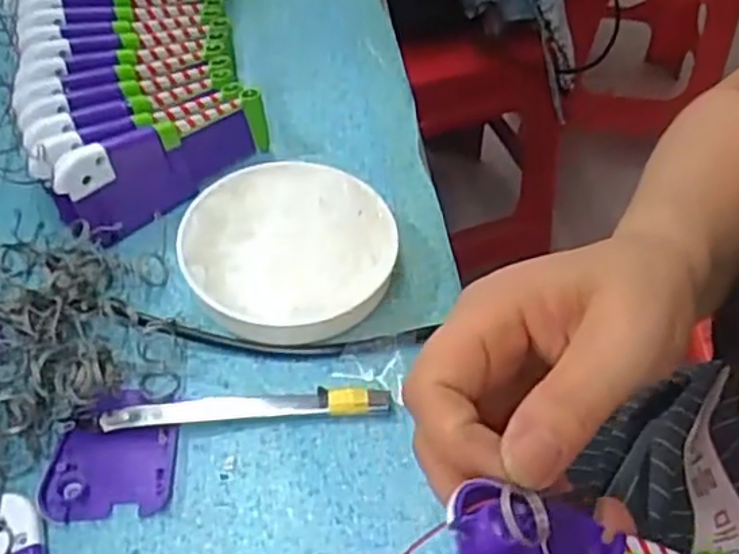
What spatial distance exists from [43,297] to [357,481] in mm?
164

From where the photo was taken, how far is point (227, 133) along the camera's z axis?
17.25 inches

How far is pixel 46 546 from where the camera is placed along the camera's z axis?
12.61 inches

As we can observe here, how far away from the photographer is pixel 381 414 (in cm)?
35.8

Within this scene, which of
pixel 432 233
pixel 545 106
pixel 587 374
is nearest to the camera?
pixel 587 374

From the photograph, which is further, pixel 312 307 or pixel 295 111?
pixel 295 111

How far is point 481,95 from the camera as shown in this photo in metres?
0.960

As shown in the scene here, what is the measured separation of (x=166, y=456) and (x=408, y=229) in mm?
176

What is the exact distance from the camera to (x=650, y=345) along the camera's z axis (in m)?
0.233

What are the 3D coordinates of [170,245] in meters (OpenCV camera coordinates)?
(-0.106, -0.017, 0.420)

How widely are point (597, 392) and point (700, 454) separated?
138 mm

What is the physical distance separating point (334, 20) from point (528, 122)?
0.533m

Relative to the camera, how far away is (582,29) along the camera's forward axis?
1.314m

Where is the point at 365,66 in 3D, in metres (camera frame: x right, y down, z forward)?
(-0.003, -0.140, 0.518)

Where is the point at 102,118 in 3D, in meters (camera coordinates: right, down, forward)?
(-0.138, -0.082, 0.408)

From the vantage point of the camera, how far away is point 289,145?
0.463m

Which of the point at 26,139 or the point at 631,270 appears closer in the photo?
the point at 631,270

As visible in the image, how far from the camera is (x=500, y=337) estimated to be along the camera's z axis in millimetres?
240

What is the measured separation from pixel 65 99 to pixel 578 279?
29.4cm

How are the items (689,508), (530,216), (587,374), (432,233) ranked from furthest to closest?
1. (530,216)
2. (432,233)
3. (689,508)
4. (587,374)

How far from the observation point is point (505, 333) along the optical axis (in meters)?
0.240

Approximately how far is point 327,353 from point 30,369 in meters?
0.130

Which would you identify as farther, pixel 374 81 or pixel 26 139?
pixel 374 81
